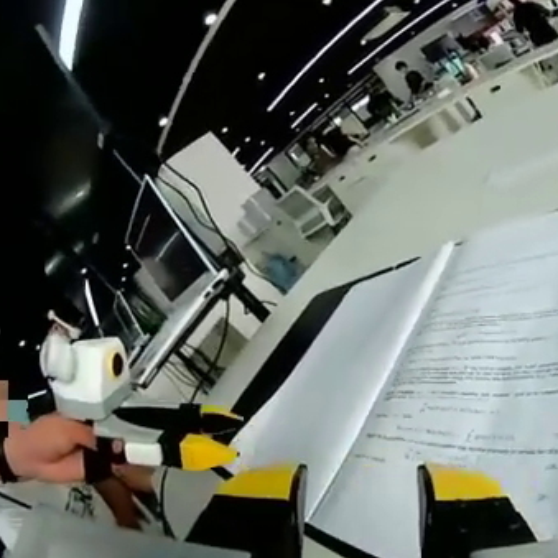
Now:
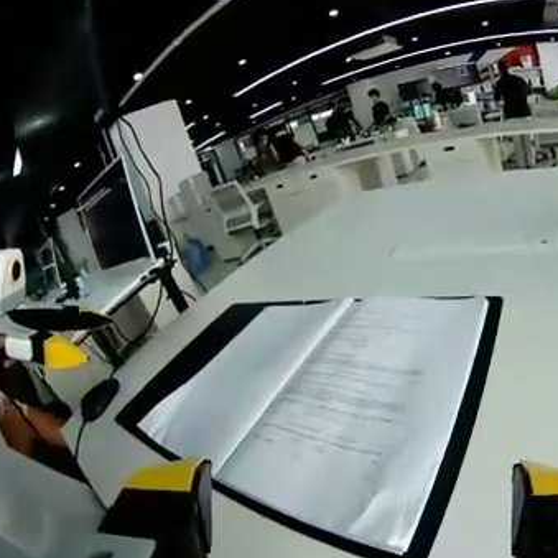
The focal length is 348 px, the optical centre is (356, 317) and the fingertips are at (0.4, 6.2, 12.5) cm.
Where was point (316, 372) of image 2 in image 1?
[429, 346]
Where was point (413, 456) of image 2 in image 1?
out of view
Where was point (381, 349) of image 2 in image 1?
[512, 291]
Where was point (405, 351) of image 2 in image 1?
[548, 283]
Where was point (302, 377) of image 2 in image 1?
[410, 358]
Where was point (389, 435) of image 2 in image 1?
out of view
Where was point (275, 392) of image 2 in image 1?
[379, 386]
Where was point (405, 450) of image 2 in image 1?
out of view
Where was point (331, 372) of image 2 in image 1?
[450, 340]
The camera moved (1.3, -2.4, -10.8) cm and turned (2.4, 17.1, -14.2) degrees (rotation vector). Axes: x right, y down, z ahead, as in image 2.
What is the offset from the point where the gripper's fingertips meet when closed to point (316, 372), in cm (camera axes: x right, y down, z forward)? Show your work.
In image 1: (429, 346)
Lens distortion: small
Without the rotation = (429, 346) rotated by (-2.4, -17.1, 14.2) degrees = (314, 364)
Disparity in y = 364 − 372 = -8 px, too small to triangulate
Estimated depth ≈ 36.3 cm
Right of the camera = (x − centre x) × depth ÷ focal length = (316 − 356) × 36.3 ÷ 348 = -4.2 cm
Down from the camera = (y − centre y) × depth ÷ focal length = (372 − 317) × 36.3 ÷ 348 = 5.7 cm
Offset = (right, down, depth) − fingertips = (-4.2, 5.7, 36.3) − (0.4, 6.2, 12.5) = (-4.6, -0.5, 23.8) cm
Would the fingertips close on that exact spot? no
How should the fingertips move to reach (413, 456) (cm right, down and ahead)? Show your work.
In image 1: out of view, so can't triangulate
Estimated depth ≈ 24.0 cm
Right of the camera ≈ 4.2 cm
Down from the camera ≈ 10.2 cm
Offset = (right, down, depth) − fingertips = (4.2, 10.2, 24.0) − (0.4, 6.2, 12.5) = (3.8, 4.0, 11.5) cm
Would the fingertips close on that exact spot? no
